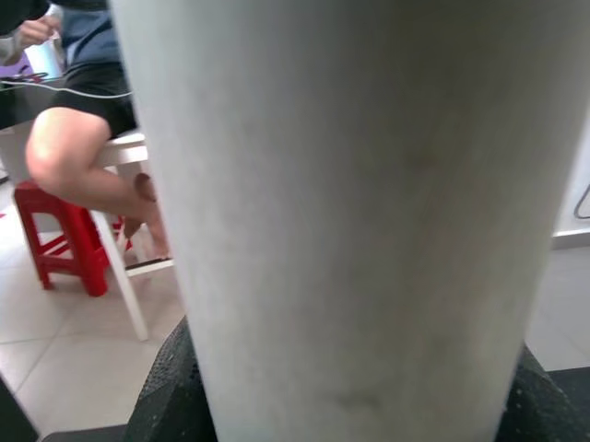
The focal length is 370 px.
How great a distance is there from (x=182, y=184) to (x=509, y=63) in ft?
0.144

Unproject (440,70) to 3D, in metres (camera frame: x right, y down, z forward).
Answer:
(0.017, -0.017, 0.042)

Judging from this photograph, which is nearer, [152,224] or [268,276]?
[268,276]

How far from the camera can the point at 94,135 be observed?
84.9 centimetres

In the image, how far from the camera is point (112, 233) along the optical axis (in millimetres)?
1006

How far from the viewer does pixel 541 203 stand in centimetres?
5.1

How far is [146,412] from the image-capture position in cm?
6.0

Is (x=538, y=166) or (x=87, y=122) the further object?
(x=87, y=122)

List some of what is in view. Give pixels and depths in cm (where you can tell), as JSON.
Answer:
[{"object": "leg", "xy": [350, 212], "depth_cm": 4.8}, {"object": "red stool", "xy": [61, 235]}]

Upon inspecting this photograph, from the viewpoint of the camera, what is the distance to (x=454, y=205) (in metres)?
0.048

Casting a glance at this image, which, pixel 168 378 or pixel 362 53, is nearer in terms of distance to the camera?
pixel 362 53

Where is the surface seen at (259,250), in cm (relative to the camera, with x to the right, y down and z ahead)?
(-0.5, 0.4, 5.2)

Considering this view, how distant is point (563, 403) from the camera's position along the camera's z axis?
60 mm

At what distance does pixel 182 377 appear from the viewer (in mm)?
63

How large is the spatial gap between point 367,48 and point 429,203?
0.020 metres

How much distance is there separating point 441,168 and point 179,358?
0.177 ft

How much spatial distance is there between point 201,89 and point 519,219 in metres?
0.045

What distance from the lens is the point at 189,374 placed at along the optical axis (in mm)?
64
